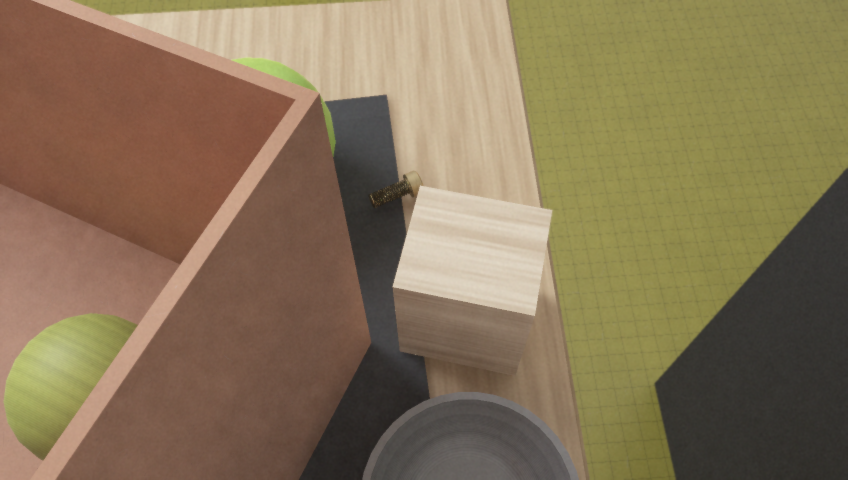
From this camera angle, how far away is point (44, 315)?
1.074 feet

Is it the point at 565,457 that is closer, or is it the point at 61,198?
the point at 565,457

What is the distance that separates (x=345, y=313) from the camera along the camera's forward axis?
267 mm

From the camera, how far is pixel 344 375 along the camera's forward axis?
30.0cm

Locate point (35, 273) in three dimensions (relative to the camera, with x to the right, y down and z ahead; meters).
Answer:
(-0.182, 0.016, 0.338)

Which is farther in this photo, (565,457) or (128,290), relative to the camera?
(128,290)

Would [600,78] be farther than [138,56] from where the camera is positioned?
Yes

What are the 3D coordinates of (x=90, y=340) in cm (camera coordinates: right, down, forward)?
(-11.9, 3.6, 25.7)

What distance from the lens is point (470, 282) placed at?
262 millimetres

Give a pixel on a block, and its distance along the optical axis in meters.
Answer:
(470, 279), 0.262 meters

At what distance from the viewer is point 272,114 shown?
18.4 cm

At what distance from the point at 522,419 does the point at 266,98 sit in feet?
0.544

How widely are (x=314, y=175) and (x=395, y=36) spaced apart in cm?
24.5

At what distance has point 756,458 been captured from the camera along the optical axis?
0.860m

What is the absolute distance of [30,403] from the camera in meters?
0.248

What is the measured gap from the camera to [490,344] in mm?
289

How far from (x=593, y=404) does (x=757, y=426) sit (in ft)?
1.201

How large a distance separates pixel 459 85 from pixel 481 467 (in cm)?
20.5
